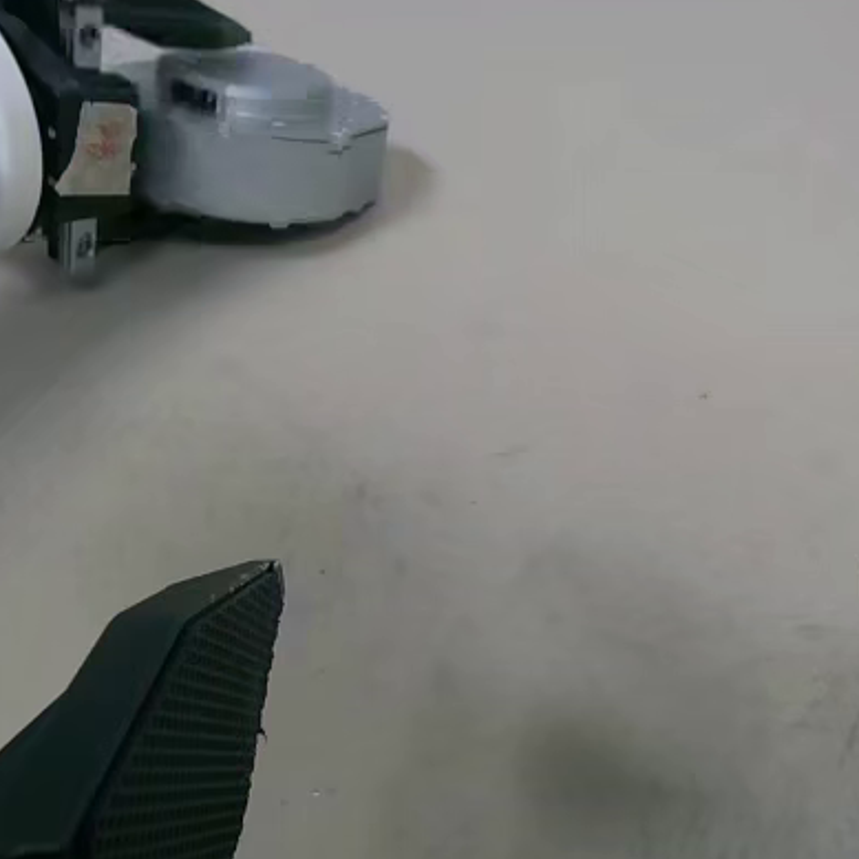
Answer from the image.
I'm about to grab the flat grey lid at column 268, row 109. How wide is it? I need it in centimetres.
approximately 7.2cm

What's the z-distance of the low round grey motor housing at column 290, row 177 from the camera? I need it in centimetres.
approximately 26.1cm

